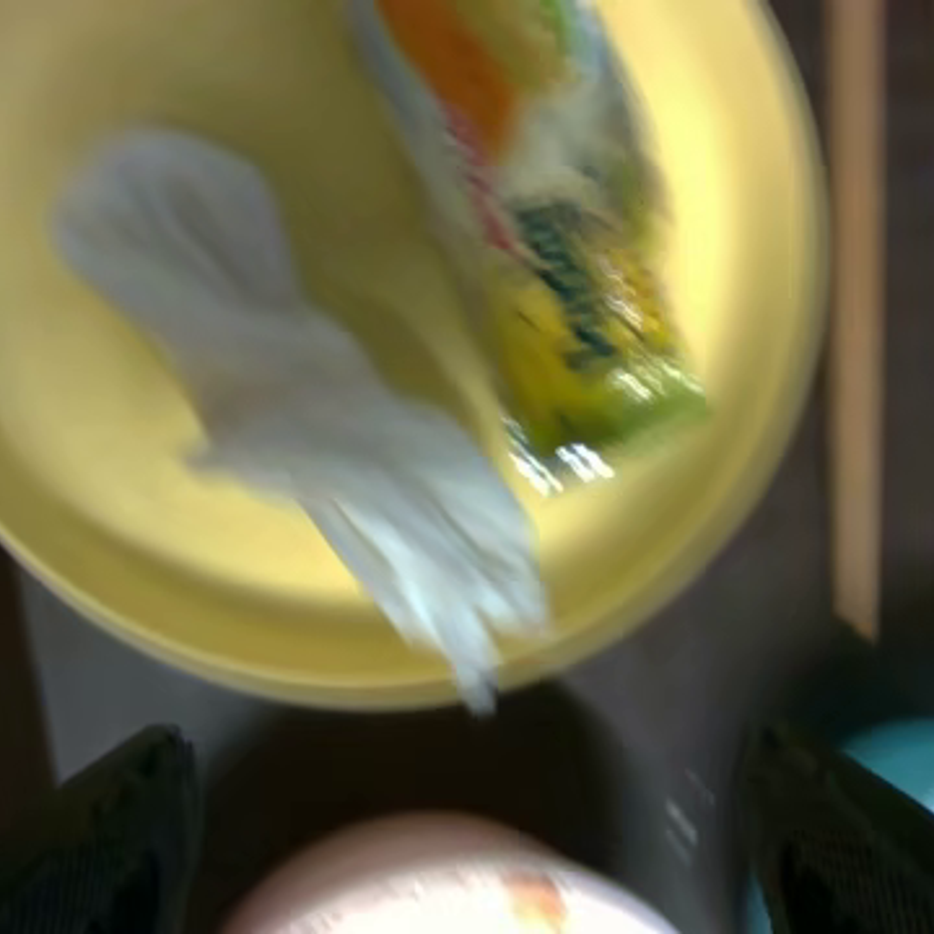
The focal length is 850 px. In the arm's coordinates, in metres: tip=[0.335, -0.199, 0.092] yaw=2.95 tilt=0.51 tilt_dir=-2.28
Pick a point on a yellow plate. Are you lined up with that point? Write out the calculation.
Yellow plate: at (3, 79)
Spot straight below the gripper: (352, 620)
Gap right in the image: about -0.066 m
Gap up in the image: about 0.104 m
Image right, in the arm's axes = (cos(yaw), sin(yaw)) = (cos(2.95), sin(2.95)) = (-0.982, 0.190)
Image up, in the arm's axes = (-sin(yaw), cos(yaw)) = (-0.190, -0.982)
Move = gap right * image right + gap up * image up = -0.066 * (-0.982, 0.190) + 0.104 * (-0.190, -0.982) = (0.045, -0.115) m
Goal = tip + move = (0.335, -0.199) + (0.045, -0.115) = (0.380, -0.314) m
Length of the move = sqrt(0.045^2 + (-0.115)^2) = 0.123 m
Lined up (within 0.02 m)? 0.123 >= 0.02, so no
